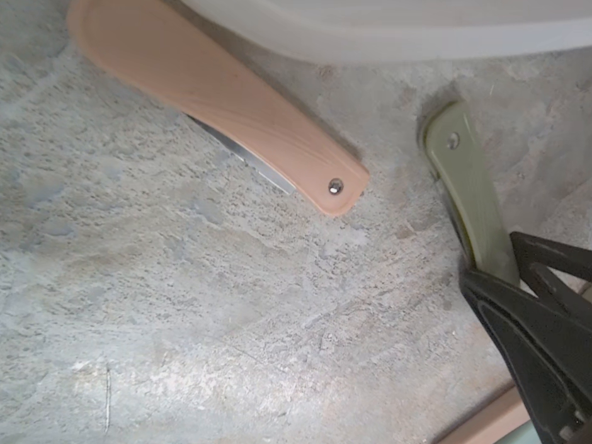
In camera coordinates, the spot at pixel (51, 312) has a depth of 5 inches.
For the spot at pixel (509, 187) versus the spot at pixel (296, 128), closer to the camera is the spot at pixel (296, 128).
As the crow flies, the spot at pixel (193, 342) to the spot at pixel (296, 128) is 3 inches.
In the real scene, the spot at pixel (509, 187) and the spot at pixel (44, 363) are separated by 8 inches, point to point.
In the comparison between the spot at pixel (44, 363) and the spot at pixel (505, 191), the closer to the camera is the spot at pixel (44, 363).
